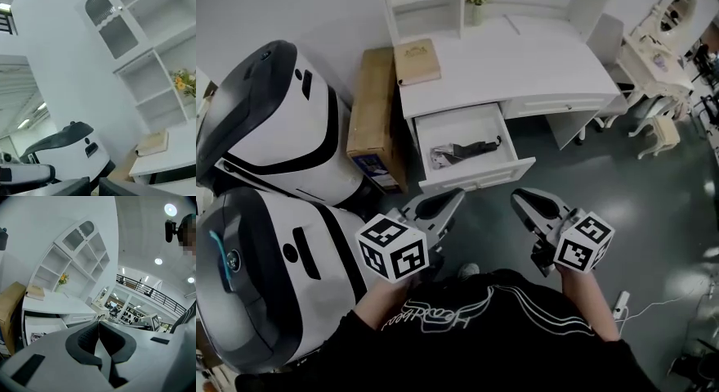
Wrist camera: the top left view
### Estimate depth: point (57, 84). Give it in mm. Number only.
1534

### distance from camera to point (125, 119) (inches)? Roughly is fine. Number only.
45

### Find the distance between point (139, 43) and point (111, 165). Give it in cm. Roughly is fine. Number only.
100

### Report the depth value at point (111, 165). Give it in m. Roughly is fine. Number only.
1.06

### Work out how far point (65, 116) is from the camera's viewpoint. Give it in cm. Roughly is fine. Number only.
155

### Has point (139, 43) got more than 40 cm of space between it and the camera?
yes

